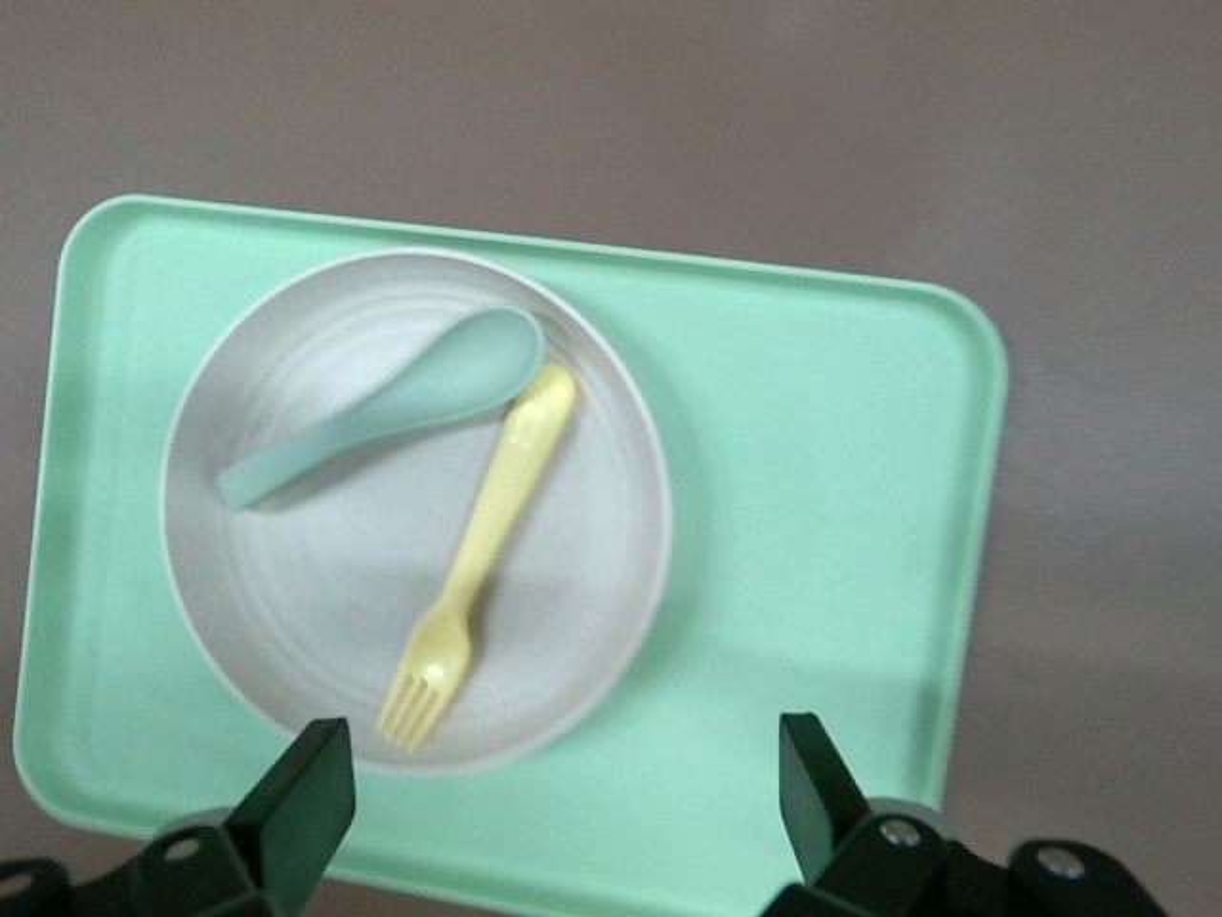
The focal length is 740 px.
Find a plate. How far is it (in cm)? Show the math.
Pixel: (302, 591)
Edges: (178, 414), (657, 601)
Span in the image = √((657 - 178)² + (601 - 414)²) = 514 px
Physical span ≈ 20.2 cm
Depth = focal length · physical span / span in the image = 740 · 20.2 / 514 = 29.1 cm
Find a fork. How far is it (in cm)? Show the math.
Pixel: (434, 663)
Edges: (399, 744), (563, 367)
Span in the image = √((563 - 399)² + (744 - 367)²) = 411 px
Physical span ≈ 16.6 cm
Depth = focal length · physical span / span in the image = 740 · 16.6 / 411 = 29.9 cm
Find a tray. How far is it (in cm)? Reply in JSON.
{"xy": [825, 405], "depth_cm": 28.8}
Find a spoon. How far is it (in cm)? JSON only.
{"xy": [485, 354], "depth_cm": 28.4}
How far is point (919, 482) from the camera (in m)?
0.285
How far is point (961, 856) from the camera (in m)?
0.103
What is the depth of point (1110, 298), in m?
0.279
